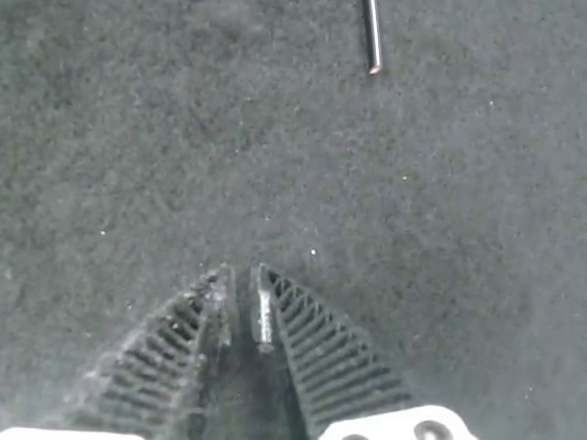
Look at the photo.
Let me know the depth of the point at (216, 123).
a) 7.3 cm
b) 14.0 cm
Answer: b
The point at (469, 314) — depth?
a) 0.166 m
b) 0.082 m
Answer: a
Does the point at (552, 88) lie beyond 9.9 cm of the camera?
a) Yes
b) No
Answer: a
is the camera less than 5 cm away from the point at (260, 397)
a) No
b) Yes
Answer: a
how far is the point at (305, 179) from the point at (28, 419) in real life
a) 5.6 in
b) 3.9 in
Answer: b
